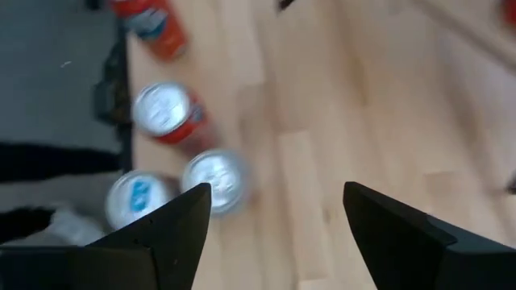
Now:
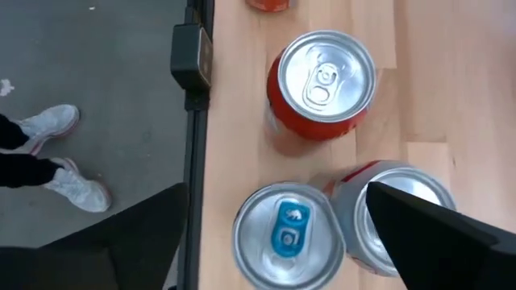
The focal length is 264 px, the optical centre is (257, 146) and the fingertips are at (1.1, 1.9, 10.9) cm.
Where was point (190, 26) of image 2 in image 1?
[103, 88]
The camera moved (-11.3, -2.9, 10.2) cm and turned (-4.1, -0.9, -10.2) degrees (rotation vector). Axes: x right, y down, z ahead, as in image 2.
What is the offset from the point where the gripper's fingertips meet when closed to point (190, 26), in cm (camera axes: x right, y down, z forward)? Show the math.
Match in image 1: (103, 88)
Lens distortion: small
Corrected for the turn = (103, 88) rotated by (4.1, 0.9, 10.2) degrees = (120, 42)
Parallax in x = 120 − 190 = -70 px
Pixels from centre = 120 − 257 = -137 px
Depth = (focal length × move right − pixels from centre × move ahead) / parallax = (264 × (-11.3) − (-137) × 10.2) / (-70) = (-2983.2 − (-1397.4)) / (-70) = -1585.8 / (-70) = 22.7 cm
Right of the camera = (x − centre x) × depth / focal length = (190 − 257) × 22.7 / 264 = -5.8 cm
Down from the camera = (y − centre y) × depth / focal length = (26 − 146) × 22.7 / 264 = -10.3 cm
Offset = (right, down, depth) − fingertips = (-5.8, -10.3, 22.7) − (1.1, 1.9, 10.9) = (-6.9, -12.2, 11.8) cm
Would closing now pinch that exact spot? no
